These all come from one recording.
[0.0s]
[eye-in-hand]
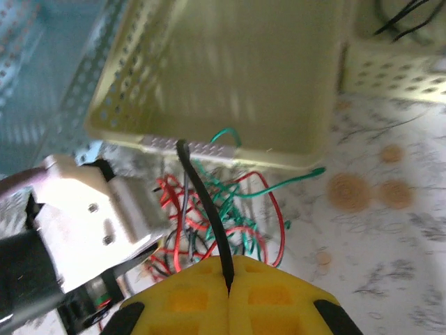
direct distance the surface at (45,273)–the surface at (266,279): 6 inches
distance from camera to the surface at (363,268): 9 inches
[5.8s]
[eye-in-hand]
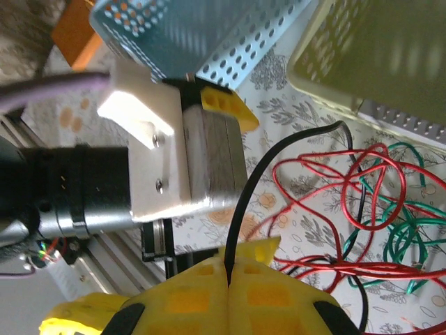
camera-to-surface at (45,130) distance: 20 inches
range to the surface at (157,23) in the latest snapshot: 16 inches
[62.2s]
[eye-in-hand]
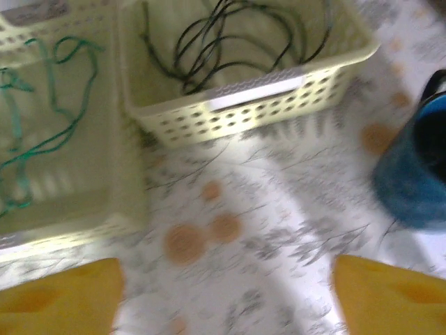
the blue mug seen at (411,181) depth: 7 inches
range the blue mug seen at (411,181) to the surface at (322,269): 4 inches
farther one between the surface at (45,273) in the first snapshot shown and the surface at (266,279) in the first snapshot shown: The surface at (45,273) in the first snapshot shown
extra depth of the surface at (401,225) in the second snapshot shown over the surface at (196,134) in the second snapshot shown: 5 inches
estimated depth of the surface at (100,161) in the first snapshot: 6 inches
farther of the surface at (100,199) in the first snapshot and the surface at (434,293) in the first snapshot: The surface at (434,293) in the first snapshot
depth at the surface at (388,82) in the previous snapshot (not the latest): 10 inches
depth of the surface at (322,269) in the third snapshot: 9 inches
